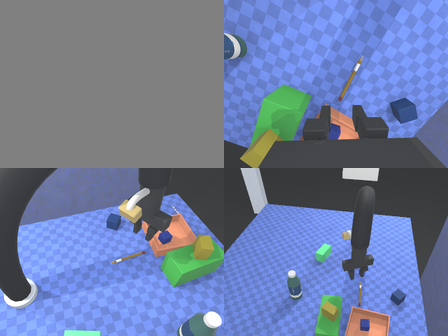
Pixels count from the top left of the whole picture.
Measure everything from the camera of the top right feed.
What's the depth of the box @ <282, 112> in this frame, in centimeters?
21 cm.
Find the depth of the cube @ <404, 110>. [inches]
11 in.
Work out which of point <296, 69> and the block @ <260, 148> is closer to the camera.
The block @ <260, 148>.
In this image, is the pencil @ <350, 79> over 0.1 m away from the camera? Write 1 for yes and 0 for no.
1
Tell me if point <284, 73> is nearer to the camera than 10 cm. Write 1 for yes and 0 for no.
0
